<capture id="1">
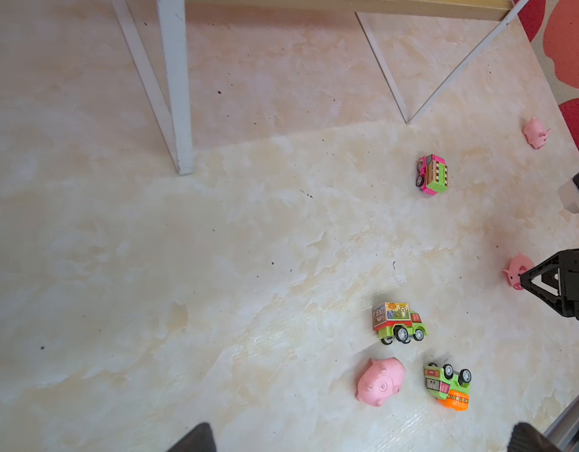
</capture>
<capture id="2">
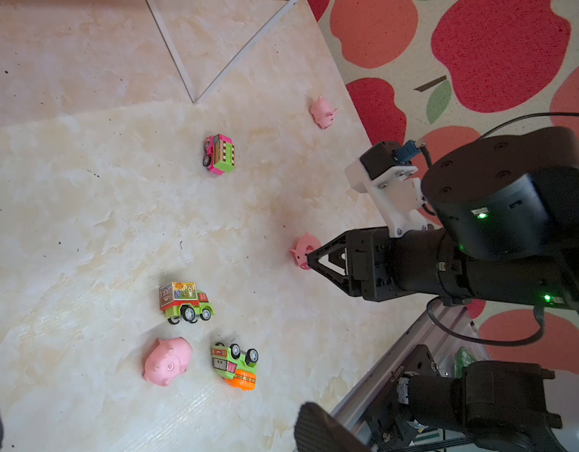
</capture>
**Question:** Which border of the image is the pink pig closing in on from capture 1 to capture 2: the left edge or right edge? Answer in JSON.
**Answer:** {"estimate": "left edge"}

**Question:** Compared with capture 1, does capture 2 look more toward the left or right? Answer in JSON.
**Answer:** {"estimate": "right"}

